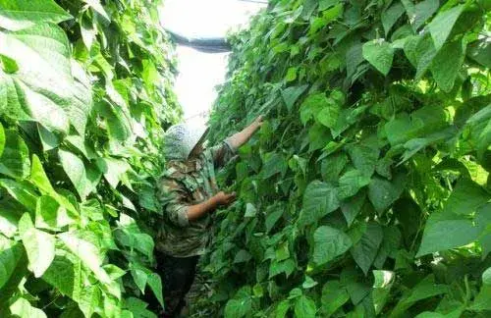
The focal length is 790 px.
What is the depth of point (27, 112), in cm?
247.5
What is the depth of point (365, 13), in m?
3.240
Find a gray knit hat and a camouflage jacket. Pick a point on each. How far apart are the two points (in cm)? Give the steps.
Gray knit hat: pixel (183, 139), depth ≈ 458.7 cm
Camouflage jacket: pixel (186, 194), depth ≈ 458.7 cm
Gap across the image ≈ 32.0 cm
Depth gap = 458.7 - 458.7 = 0.0 cm
Straight-line distance = √(gap across the image² + depth gap²) = √(32.0² + 0.0²) = 32.0 cm
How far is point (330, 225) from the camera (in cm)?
306.5
